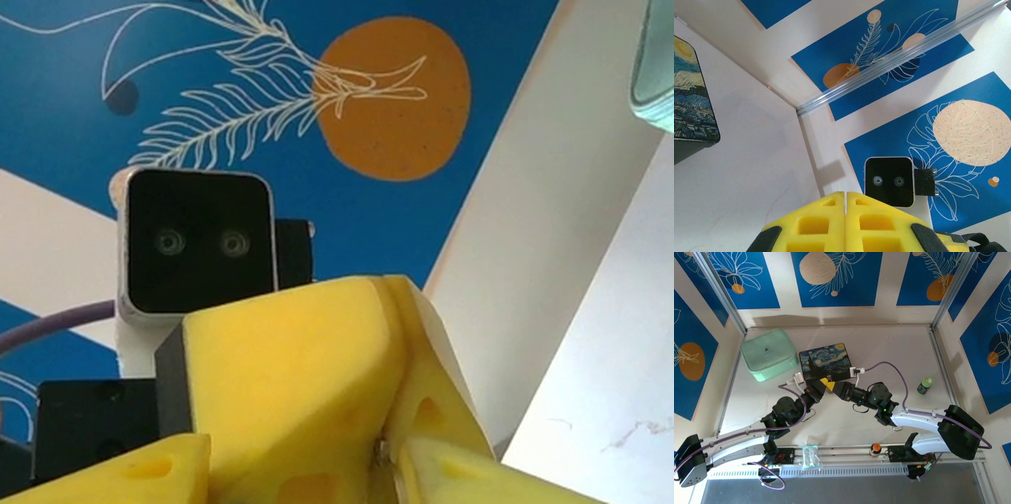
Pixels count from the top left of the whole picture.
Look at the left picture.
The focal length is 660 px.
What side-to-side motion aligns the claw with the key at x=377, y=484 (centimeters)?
Close to 1.1 centimeters to the right.
